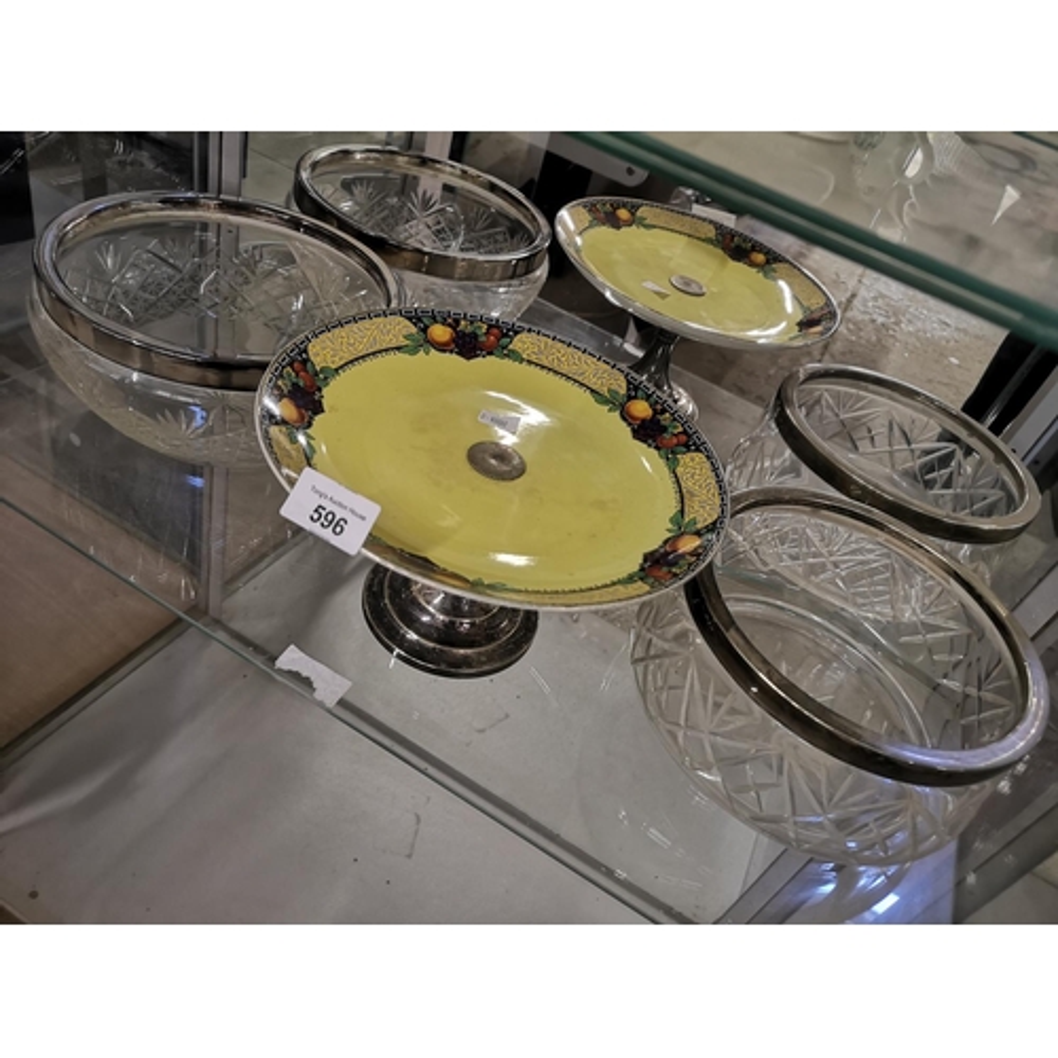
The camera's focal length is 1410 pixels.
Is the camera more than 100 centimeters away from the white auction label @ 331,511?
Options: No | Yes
No
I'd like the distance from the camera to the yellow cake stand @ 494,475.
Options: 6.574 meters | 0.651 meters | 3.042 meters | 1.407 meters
0.651 meters
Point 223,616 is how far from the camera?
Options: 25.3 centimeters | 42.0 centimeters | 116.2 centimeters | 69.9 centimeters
69.9 centimeters
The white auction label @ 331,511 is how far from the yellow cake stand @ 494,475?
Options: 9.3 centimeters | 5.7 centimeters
9.3 centimeters
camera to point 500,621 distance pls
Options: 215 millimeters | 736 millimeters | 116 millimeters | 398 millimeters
736 millimeters
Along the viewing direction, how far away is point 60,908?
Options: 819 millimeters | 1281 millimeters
819 millimeters
